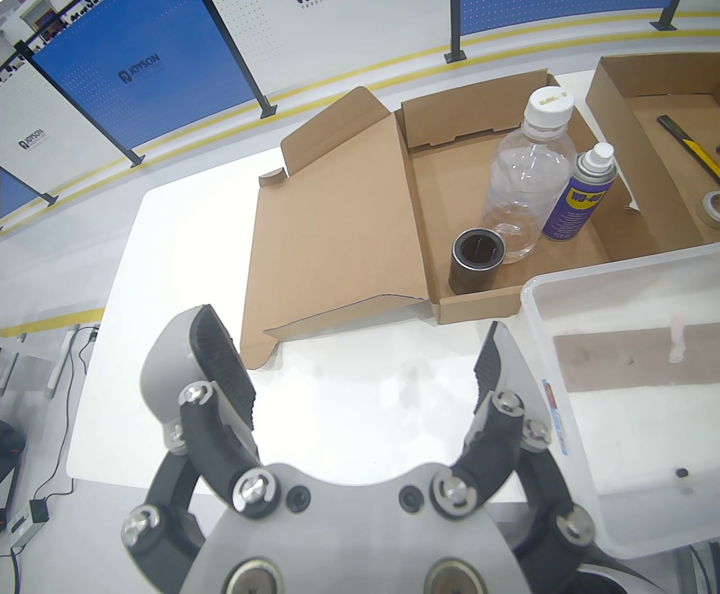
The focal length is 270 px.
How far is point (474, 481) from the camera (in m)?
0.062
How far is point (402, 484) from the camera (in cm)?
6.1
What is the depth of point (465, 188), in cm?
38.2
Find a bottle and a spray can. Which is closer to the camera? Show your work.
Bottle: pixel (536, 157), depth ≈ 20.2 cm
Spray can: pixel (593, 176), depth ≈ 23.5 cm
Comparison: 20.2 < 23.5
Closer to the camera: bottle
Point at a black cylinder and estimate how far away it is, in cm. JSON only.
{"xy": [478, 250], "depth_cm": 28.4}
